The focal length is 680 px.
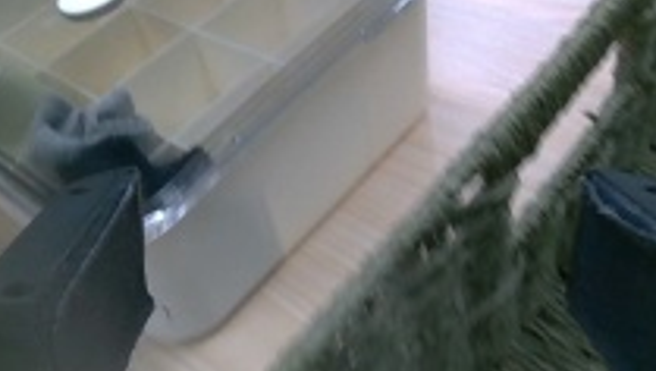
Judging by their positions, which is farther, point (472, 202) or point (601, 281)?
point (472, 202)

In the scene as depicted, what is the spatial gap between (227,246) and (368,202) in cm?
8.0

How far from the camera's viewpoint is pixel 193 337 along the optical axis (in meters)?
0.279

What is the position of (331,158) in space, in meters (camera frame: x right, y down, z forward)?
(0.001, -0.012, 0.291)

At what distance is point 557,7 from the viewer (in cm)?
38.8

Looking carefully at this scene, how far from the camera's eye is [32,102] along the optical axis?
1.007ft

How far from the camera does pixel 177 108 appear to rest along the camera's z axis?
364 millimetres

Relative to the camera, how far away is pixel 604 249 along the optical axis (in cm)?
9.3

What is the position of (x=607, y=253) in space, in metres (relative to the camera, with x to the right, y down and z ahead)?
(0.037, 0.009, 0.092)

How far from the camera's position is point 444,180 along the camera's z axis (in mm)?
161

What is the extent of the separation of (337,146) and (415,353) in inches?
5.17

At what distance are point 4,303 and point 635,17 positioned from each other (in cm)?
20.3

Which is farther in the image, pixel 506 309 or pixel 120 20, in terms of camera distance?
pixel 120 20

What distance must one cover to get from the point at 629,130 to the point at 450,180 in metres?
0.127

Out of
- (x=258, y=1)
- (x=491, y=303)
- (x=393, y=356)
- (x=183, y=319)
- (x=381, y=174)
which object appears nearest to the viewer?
(x=393, y=356)

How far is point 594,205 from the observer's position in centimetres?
9.4

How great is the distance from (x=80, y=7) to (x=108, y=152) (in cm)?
9.3

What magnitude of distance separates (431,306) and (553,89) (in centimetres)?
6.4

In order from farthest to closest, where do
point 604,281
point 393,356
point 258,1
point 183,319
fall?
point 258,1, point 183,319, point 393,356, point 604,281

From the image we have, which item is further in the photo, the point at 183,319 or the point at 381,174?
the point at 381,174

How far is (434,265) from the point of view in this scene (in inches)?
6.43

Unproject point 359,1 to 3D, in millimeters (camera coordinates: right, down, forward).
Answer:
(13, -77, 283)

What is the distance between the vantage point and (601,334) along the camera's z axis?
9.4cm
